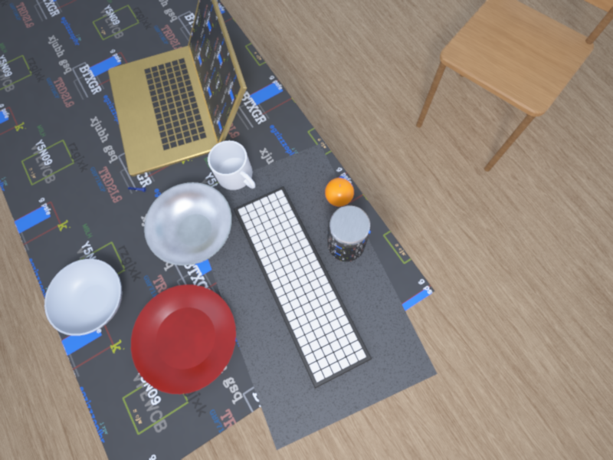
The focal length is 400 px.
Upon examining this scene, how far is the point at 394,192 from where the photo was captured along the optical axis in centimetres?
183.2

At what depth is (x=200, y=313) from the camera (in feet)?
2.84

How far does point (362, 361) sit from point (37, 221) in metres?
0.82

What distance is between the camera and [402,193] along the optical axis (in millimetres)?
1828

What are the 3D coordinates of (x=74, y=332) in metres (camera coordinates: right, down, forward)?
(-0.484, 0.213, 0.832)

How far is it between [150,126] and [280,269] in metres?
0.51

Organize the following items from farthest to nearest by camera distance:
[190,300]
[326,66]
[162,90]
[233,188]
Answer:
[326,66]
[162,90]
[233,188]
[190,300]

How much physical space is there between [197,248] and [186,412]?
1.128 ft

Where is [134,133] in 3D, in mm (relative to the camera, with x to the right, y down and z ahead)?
(-437, -246, 1012)

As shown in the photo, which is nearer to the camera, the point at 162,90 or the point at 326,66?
the point at 162,90

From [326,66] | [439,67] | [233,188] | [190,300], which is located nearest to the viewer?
[190,300]

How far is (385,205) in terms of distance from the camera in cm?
181.3

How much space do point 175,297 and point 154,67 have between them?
2.070ft

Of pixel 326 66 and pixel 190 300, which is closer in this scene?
pixel 190 300

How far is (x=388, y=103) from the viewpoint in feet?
6.52

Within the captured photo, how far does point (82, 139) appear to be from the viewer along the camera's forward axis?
1.03 metres

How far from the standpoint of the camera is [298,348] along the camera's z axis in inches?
32.44

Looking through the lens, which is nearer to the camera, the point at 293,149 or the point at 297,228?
the point at 297,228

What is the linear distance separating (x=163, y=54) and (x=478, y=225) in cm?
141.1

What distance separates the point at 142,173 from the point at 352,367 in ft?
2.21

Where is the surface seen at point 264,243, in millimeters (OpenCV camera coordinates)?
(-94, 30, 897)

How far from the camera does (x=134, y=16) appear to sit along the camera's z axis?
45.44 inches

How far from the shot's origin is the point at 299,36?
2146 mm
